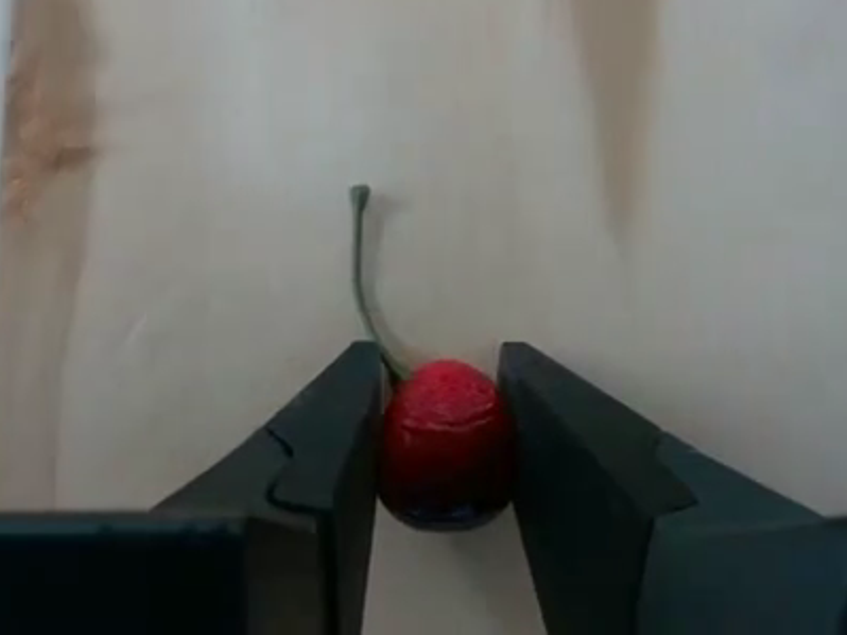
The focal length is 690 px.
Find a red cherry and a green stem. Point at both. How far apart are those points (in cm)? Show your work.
Red cherry: at (444, 442), depth: about 9.3 cm
Green stem: at (359, 272), depth: about 11.5 cm
Gap in the image plane: about 2.6 cm
Depth gap = 11.5 - 9.3 = 2.2 cm
Distance = sqrt(gap in the image plane^2 + depth gap^2) = sqrt(2.6^2 + 2.2^2) = 3.4 cm
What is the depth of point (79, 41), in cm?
12.0
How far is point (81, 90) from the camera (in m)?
0.118
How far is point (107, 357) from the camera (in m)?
0.111
